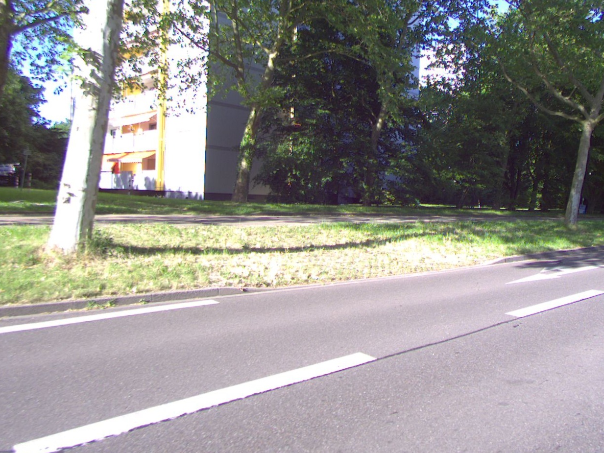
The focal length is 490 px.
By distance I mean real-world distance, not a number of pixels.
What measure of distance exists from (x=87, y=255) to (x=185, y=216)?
7101 mm

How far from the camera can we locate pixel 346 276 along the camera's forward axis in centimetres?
923

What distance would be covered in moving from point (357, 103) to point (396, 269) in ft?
58.0

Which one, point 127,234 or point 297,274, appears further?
point 127,234

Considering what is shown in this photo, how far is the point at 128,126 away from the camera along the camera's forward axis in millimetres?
39442

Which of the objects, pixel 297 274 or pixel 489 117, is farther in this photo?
pixel 489 117

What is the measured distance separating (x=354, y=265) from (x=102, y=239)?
15.9 ft

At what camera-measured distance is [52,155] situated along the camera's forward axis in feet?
156

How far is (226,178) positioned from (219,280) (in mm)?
24885

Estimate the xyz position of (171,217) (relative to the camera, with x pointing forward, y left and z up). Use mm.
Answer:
(14392, 3798, 259)

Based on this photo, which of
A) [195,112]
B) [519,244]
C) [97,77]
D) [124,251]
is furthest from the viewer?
[195,112]

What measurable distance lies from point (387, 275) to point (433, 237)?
4444 mm

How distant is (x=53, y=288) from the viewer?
682cm

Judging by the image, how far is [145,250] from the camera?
29.6 ft

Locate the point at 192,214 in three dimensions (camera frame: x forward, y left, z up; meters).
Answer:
(16.49, 3.64, 0.40)

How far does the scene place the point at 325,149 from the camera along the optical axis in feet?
80.5

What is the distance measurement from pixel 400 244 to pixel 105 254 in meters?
7.35

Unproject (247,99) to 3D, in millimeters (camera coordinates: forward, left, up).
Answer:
(19946, 2234, 5063)

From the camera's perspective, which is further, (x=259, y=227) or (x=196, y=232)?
(x=259, y=227)

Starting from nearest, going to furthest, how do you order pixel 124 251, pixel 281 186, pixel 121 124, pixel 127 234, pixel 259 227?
pixel 124 251
pixel 127 234
pixel 259 227
pixel 281 186
pixel 121 124

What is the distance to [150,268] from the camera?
26.1ft

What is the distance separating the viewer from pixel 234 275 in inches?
322

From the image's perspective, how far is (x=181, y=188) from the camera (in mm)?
33100
